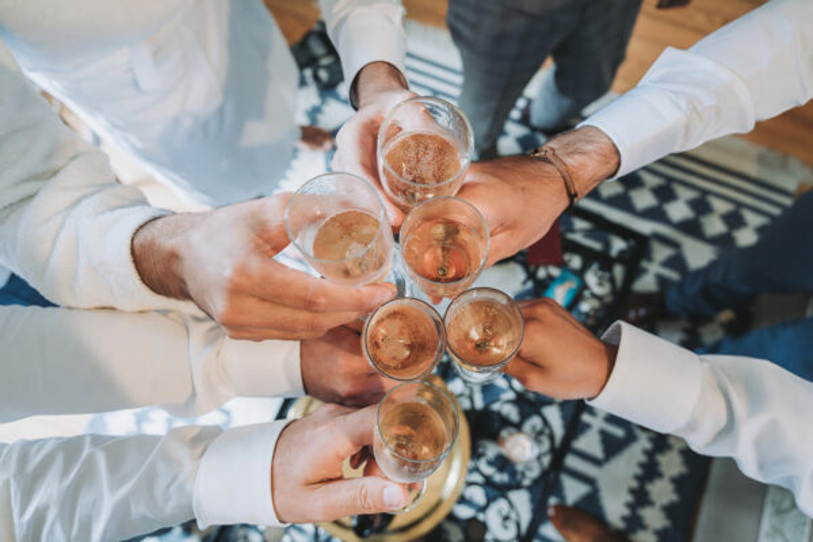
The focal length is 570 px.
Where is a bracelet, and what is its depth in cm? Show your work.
Pixel: (558, 168)
Edges: (541, 147), (577, 198)
Span in the image = sqrt((577 - 541)^2 + (198 - 147)^2) = 62 px
Actual span ≈ 5.7 cm
Distance from the camera = focal length * actual span / span in the image = 570 * 5.7 / 62 = 52.4 cm
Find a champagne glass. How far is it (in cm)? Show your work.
Pixel: (413, 434)
Edges: (399, 511), (424, 382)
Span in the image = sqrt((424 - 399)^2 + (511 - 382)^2) = 131 px
Actual span ≈ 10.3 cm
Distance from the camera = focal length * actual span / span in the image = 570 * 10.3 / 131 = 44.8 cm
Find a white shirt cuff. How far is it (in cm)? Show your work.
Pixel: (649, 380)
Edges: (607, 329), (686, 422)
Span in the image = sqrt((686 - 607)^2 + (422 - 329)^2) = 122 px
Actual span ≈ 9.9 cm
Distance from the camera = focal length * actual span / span in the image = 570 * 9.9 / 122 = 46.3 cm
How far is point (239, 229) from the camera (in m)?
0.385
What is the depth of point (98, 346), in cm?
44.8
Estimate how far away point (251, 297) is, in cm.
38.3
